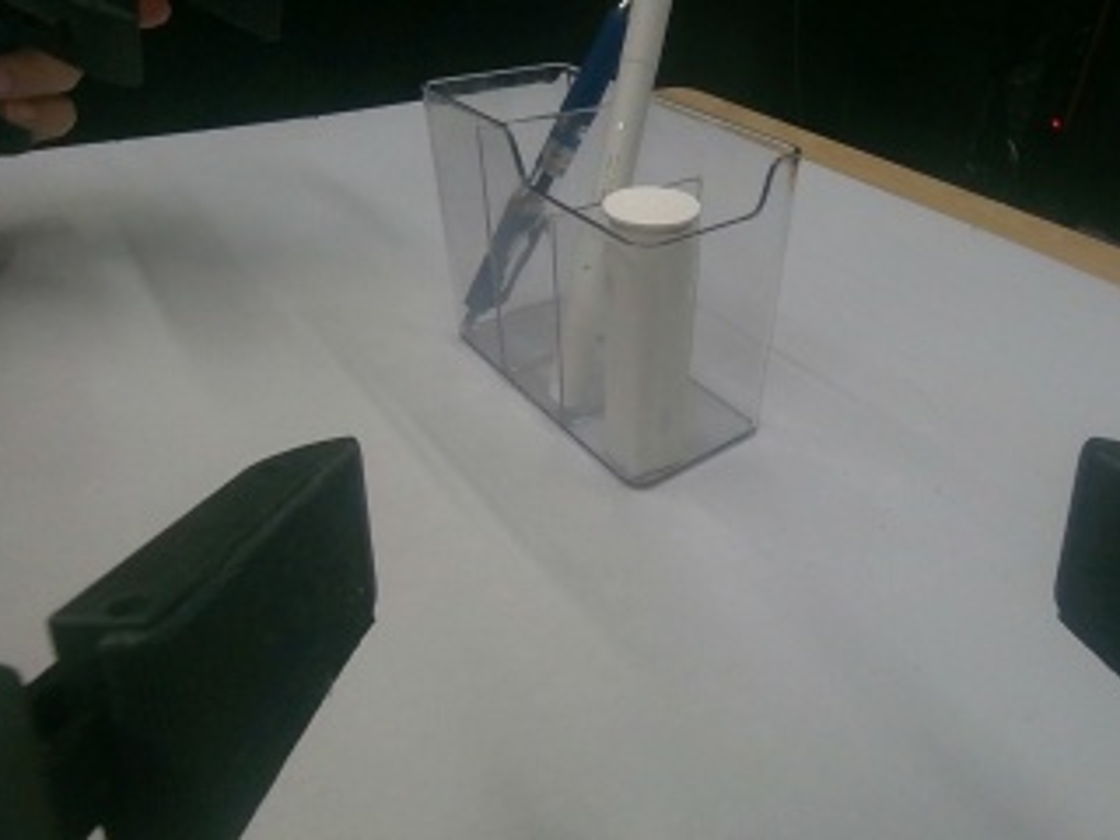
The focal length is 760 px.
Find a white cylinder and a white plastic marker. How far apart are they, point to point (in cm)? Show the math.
White cylinder: at (652, 264), depth ≈ 20.3 cm
White plastic marker: at (586, 288), depth ≈ 22.2 cm
Difference in the image plane ≈ 1.9 cm
Depth difference = 22.2 − 20.3 = 1.9 cm
Total distance = √(difference in the image plane² + depth difference²) = √(1.9² + 1.9²) = 2.7 cm
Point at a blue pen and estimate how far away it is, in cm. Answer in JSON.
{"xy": [523, 222], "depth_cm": 23.9}
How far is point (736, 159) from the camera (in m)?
0.237
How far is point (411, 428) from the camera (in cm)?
27.5
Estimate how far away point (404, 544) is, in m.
0.229
